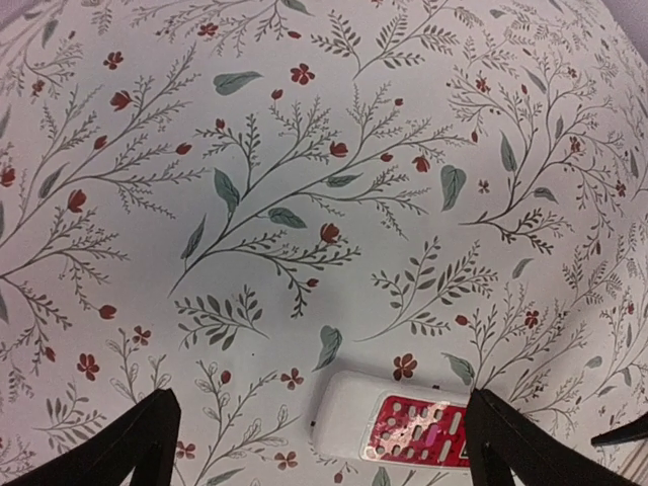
the surface at (206, 110) camera range: 0.203 m.
est. distance the surface at (476, 371) to the surface at (274, 394): 0.131 m.
the surface at (109, 26) depth estimate: 0.203 m.
the surface at (273, 346) depth: 0.189 m.
